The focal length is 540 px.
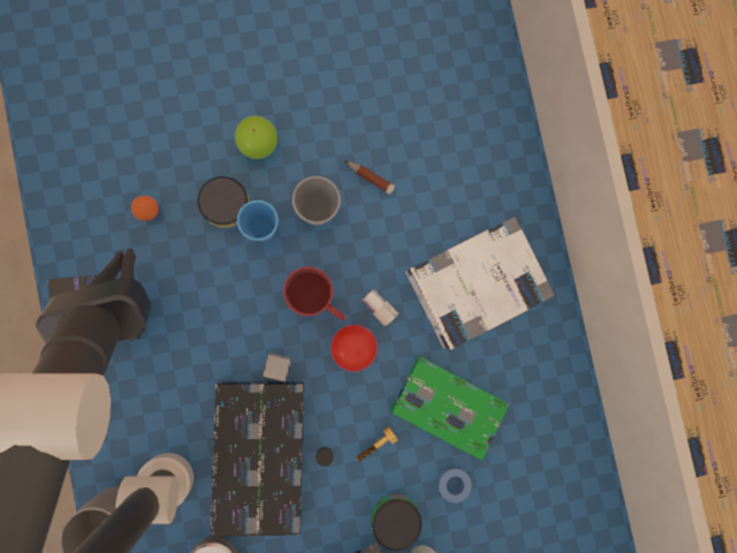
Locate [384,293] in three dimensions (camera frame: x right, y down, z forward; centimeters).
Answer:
(2.8, 3.0, 96.9)

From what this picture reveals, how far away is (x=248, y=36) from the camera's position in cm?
97.9

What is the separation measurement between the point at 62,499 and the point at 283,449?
25.97 inches

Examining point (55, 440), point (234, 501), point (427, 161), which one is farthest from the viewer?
point (427, 161)

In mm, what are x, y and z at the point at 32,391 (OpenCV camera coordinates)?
(-251, 86, 404)

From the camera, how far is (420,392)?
3.076ft

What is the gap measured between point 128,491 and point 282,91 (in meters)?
0.703

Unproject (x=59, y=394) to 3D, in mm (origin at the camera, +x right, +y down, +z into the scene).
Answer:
(-231, 88, 403)

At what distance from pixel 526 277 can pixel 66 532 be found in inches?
32.83

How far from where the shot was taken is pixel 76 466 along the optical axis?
90.1cm

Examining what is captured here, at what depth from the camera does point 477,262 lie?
92.9cm

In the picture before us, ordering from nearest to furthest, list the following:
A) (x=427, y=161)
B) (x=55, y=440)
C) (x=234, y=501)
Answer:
(x=55, y=440)
(x=234, y=501)
(x=427, y=161)

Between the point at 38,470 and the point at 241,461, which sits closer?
the point at 38,470

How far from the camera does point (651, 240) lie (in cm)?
187.5

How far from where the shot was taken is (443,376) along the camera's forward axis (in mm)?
943

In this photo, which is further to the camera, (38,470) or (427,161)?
(427,161)

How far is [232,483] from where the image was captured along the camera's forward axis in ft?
2.927

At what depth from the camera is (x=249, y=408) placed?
90.3 cm

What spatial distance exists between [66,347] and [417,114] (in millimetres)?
733

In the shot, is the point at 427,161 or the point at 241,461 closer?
the point at 241,461

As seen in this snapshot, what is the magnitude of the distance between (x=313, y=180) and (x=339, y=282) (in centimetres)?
18.8

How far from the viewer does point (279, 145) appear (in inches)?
38.20

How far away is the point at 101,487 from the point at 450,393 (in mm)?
610
